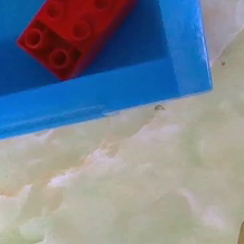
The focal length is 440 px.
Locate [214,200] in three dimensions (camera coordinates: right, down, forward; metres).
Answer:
(0.043, 0.036, 0.213)

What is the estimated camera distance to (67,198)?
224mm

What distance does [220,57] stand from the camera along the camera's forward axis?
21.1cm

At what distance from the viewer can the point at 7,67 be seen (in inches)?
8.82

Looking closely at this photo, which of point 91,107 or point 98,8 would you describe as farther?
point 98,8

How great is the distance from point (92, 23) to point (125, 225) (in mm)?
99

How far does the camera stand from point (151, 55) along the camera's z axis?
21.2 centimetres

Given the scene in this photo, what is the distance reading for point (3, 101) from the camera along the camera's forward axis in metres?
0.170

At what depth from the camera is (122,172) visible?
220mm

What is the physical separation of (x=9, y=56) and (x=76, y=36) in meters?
0.046

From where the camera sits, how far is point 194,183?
214mm

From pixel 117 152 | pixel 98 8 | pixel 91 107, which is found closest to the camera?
pixel 91 107

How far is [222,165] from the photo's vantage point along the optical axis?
212 mm

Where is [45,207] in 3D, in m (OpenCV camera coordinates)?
(-0.040, 0.043, 0.226)

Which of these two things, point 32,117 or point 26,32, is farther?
point 26,32

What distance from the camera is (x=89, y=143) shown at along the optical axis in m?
0.222

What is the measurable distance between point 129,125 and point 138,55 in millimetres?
35

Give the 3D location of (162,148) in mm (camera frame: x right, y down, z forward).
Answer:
(19, 12, 216)

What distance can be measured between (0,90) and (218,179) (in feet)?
0.386

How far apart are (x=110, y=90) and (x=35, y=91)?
0.098 ft

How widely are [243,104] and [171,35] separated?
92 millimetres

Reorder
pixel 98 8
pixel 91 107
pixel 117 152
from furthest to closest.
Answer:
pixel 117 152, pixel 98 8, pixel 91 107

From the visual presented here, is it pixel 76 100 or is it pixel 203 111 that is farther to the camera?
pixel 203 111
